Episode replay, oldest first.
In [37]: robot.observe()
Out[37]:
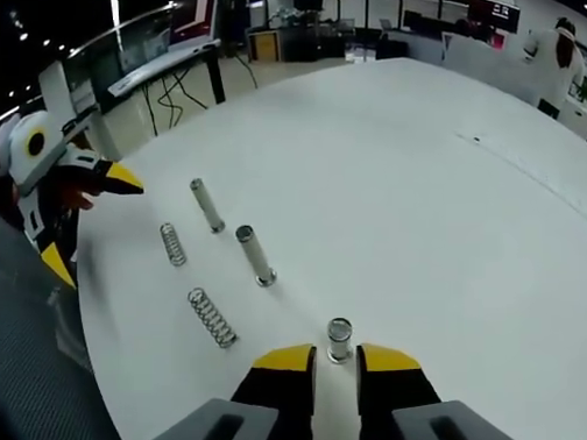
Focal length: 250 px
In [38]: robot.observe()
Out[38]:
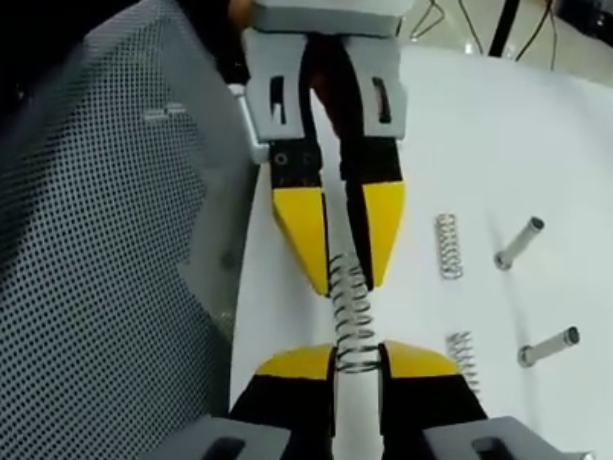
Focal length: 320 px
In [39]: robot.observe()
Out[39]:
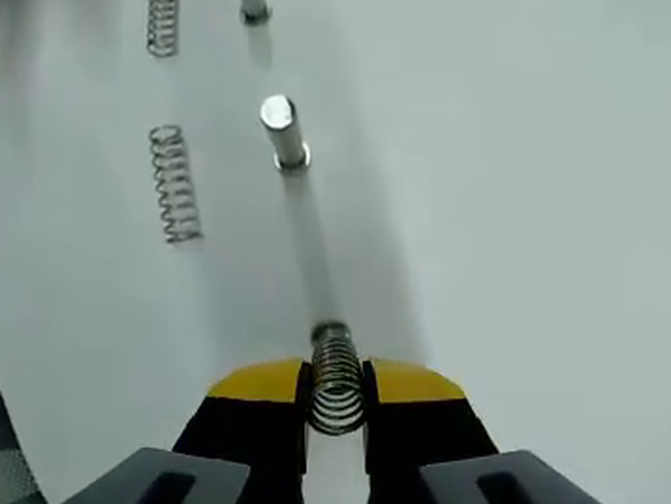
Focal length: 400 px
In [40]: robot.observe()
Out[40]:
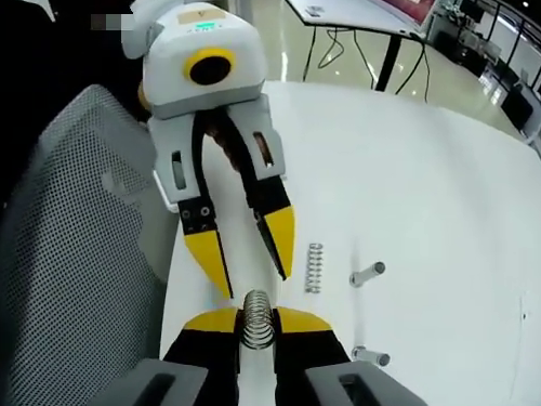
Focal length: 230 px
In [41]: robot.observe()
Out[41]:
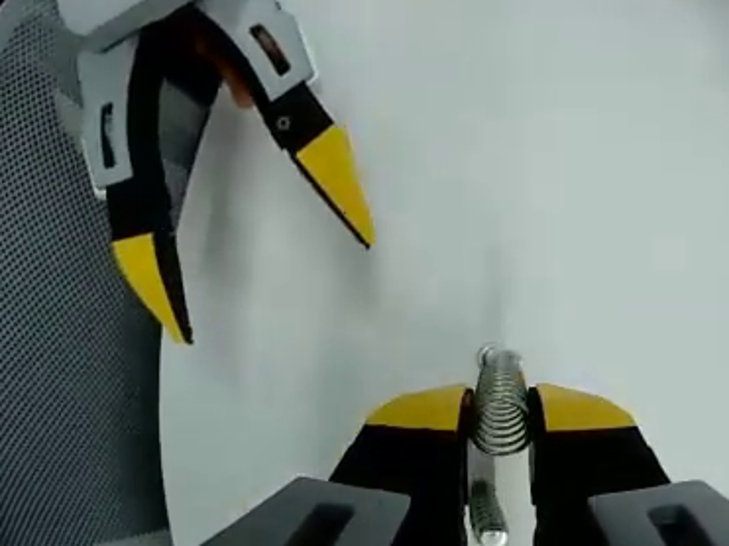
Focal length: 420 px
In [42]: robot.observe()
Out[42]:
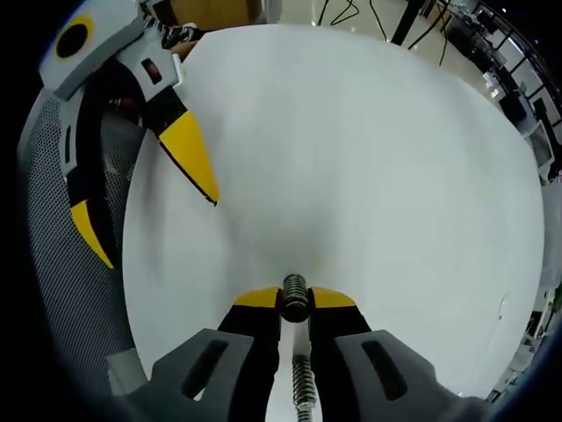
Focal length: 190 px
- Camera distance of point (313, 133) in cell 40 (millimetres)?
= 336
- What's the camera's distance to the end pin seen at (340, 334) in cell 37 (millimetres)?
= 113
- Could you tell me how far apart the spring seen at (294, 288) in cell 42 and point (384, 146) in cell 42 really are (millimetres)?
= 149
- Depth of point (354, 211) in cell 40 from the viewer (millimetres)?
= 269
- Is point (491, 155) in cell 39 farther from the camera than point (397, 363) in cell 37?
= Yes.
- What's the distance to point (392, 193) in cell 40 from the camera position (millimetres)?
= 284
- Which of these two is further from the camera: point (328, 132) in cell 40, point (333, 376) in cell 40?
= point (328, 132) in cell 40
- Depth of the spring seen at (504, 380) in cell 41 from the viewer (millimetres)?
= 120
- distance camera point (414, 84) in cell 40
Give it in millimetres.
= 1855
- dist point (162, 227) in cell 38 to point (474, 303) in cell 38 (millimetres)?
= 227
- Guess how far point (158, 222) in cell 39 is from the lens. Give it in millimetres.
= 170
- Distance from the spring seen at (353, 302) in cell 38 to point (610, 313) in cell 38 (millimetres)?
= 254
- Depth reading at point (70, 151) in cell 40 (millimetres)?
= 144
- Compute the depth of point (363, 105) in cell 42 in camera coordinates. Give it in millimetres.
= 164
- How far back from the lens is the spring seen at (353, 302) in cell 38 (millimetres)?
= 136
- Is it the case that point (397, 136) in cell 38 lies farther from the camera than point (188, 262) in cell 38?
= No.
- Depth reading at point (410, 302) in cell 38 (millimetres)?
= 217
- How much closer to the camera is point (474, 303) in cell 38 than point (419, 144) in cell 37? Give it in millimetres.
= 97
